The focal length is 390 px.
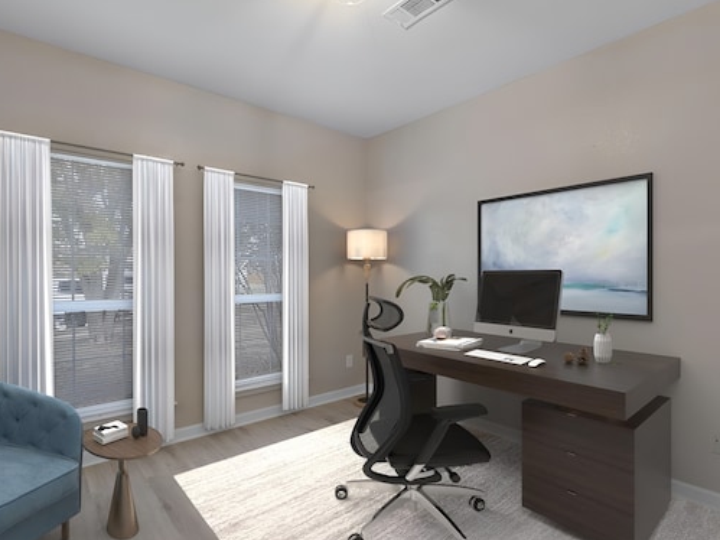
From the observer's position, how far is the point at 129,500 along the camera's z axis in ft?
6.35

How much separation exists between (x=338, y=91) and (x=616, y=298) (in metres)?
2.59

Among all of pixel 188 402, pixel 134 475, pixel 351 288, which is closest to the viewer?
pixel 134 475

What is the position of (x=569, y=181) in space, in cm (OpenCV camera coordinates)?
(149, -63, 289)

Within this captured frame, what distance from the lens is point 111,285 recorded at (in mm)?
2775

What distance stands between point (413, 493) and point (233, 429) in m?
1.87

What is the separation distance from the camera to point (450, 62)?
114 inches

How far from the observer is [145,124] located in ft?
9.54

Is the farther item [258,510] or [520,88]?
[520,88]

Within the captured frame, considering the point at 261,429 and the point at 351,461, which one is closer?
the point at 351,461

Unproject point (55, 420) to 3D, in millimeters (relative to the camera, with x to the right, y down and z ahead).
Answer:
(-1559, 771, 1899)

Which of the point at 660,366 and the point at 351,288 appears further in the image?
the point at 351,288

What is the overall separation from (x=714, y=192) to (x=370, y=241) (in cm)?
249

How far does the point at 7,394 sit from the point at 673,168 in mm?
4019

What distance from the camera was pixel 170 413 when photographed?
293cm

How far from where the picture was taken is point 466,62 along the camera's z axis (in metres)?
2.89

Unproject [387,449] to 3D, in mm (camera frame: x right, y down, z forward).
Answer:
(121, 826, 1790)

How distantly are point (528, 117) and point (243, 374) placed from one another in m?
3.20

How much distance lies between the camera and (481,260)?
11.1 ft

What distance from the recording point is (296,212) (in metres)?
3.74

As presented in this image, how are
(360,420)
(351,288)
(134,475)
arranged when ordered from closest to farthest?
(360,420) → (134,475) → (351,288)

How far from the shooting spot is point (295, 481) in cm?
249

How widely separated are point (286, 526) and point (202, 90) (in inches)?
127
